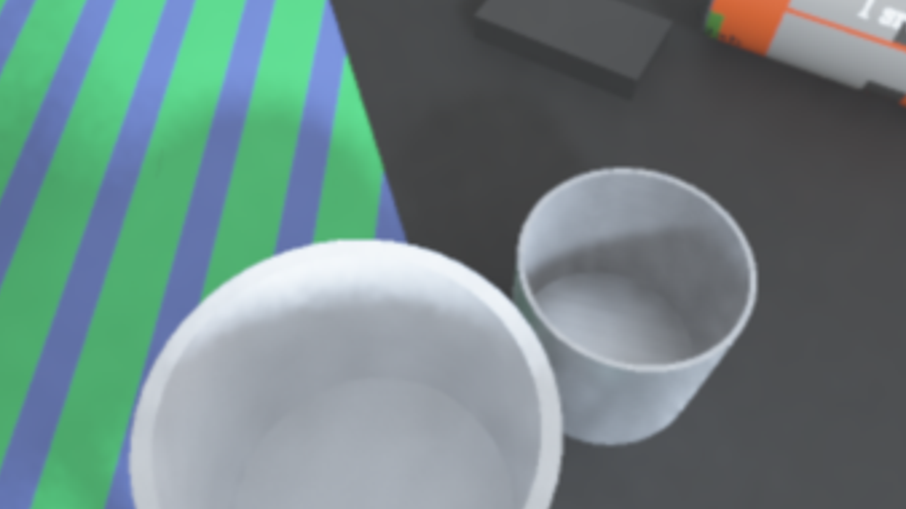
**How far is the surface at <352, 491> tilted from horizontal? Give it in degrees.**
0 degrees.

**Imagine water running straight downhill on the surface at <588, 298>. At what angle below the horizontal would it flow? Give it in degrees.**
0 degrees.

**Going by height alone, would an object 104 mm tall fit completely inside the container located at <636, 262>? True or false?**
False.

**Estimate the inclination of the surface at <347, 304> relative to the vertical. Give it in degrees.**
0 degrees.

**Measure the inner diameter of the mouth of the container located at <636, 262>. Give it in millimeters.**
54 mm.

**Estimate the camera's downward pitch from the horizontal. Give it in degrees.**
58 degrees.

